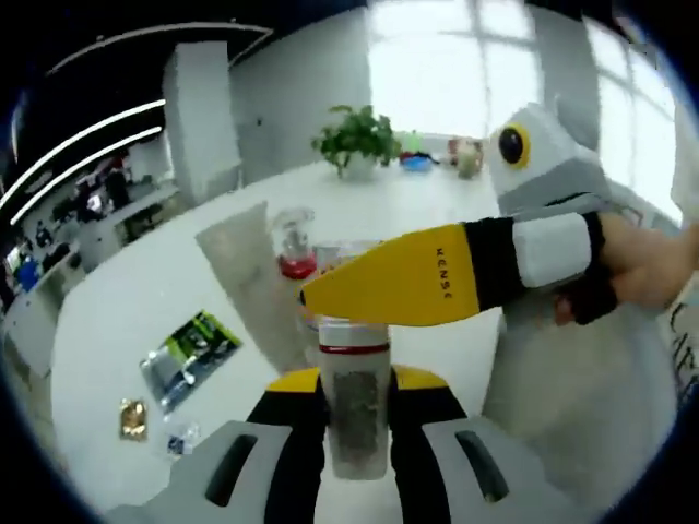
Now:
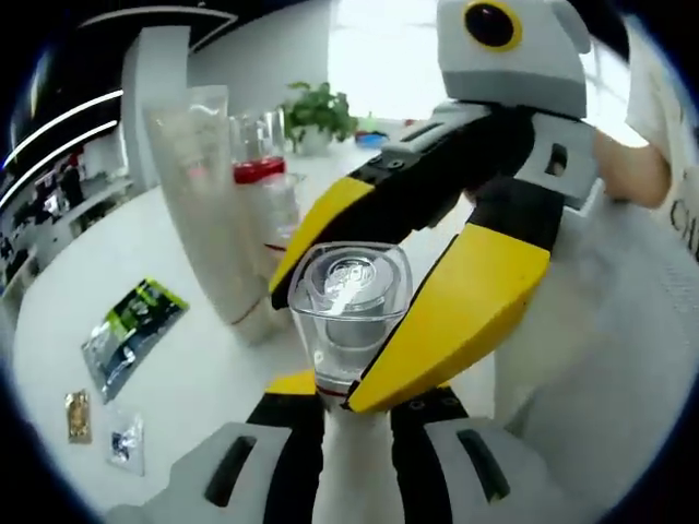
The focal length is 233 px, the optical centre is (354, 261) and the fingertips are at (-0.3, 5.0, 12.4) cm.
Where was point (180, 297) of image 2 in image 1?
[234, 334]
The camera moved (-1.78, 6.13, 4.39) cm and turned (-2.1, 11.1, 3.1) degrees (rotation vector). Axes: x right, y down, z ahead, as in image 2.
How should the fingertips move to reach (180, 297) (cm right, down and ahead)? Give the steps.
Same point in image 1: (234, 334)
Lens distortion: too large to triangulate
Depth by eye ~ 20.8 cm
Right of the camera ~ -19.8 cm
Down from the camera ~ 4.1 cm
Offset = (right, down, depth) - fingertips = (-19.8, 4.1, 20.8) - (-0.3, 5.0, 12.4) = (-19.5, -0.9, 8.4) cm
Would the fingertips close on that exact spot? no
